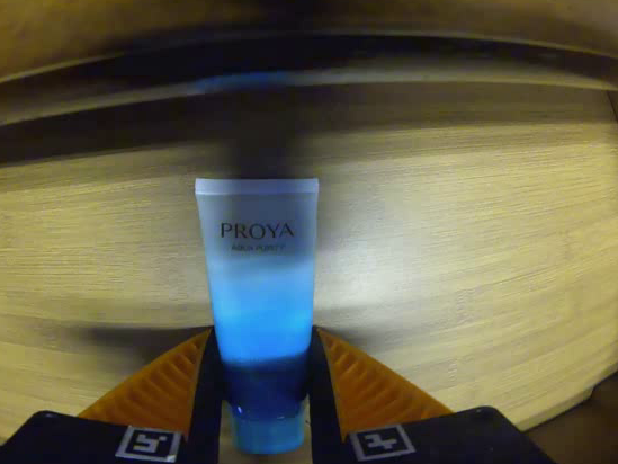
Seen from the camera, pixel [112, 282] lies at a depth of 141 mm.
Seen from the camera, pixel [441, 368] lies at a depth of 158 mm.
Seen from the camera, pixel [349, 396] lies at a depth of 101 mm.
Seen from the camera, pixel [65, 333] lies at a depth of 139 mm.
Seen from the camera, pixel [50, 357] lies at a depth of 138 mm.
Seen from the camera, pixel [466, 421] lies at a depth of 74 mm.
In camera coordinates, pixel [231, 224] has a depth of 106 mm.
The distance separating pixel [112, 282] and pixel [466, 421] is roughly 143 mm.
